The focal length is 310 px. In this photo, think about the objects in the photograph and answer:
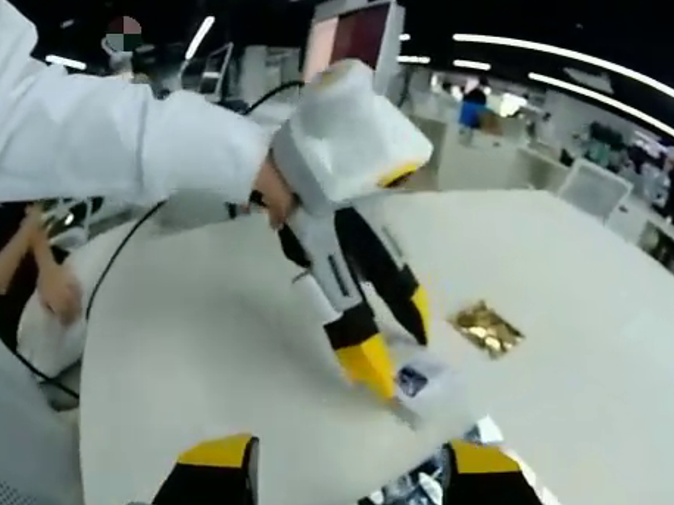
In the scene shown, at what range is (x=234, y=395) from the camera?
0.637 feet

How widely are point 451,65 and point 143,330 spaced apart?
210.12 inches

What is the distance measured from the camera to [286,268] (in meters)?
0.338

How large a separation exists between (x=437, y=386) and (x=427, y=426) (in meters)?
0.037

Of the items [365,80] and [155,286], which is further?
[155,286]

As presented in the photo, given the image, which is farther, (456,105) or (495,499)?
(456,105)

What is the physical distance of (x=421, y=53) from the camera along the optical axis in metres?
4.129

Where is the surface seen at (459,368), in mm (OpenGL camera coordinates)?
(101, -93, -227)

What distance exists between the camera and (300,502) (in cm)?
13.2

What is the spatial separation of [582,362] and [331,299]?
0.270m

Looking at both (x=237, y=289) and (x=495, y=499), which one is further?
(x=237, y=289)

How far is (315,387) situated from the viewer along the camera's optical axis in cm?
20.6

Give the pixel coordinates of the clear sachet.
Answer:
[430,382]

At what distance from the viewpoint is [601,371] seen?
0.219 m

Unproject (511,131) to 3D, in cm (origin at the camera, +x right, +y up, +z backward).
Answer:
(153.2, 114.0, -233.5)

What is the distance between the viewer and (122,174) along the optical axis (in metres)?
0.172

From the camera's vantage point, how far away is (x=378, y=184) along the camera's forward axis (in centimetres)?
17.1

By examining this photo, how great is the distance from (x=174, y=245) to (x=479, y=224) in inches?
18.72
